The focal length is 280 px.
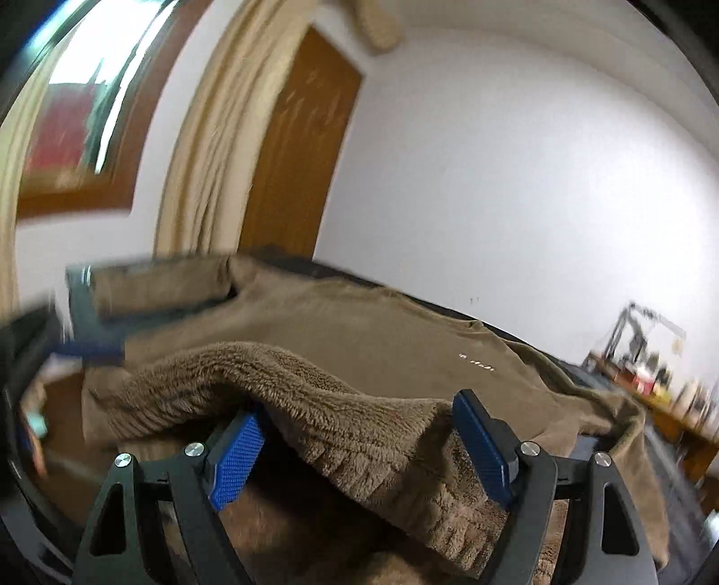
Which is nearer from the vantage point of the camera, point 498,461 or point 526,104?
point 498,461

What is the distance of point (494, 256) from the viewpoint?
58.84 inches

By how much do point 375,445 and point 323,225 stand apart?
2.011 m

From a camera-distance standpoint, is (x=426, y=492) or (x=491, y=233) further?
(x=491, y=233)

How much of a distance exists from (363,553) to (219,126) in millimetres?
1249

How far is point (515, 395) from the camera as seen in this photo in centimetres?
31.0

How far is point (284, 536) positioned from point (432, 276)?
66.05 inches

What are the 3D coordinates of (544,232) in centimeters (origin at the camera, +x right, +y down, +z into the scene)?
(105.7, -49.3, 132.7)

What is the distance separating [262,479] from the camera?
0.137 m

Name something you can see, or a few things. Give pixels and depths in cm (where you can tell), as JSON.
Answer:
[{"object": "ribbed hem", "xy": [315, 405], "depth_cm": 9.3}, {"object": "dark table", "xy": [288, 261]}]

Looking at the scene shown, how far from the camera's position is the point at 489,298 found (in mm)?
1556

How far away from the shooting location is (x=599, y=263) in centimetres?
119.8

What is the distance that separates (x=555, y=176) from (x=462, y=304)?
1031 millimetres

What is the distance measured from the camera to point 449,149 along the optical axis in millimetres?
1460

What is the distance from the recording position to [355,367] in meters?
0.294

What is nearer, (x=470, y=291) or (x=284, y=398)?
(x=284, y=398)

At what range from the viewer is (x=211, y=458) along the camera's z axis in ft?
0.209

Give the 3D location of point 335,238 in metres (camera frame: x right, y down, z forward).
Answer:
(-0.208, -0.557, 1.922)
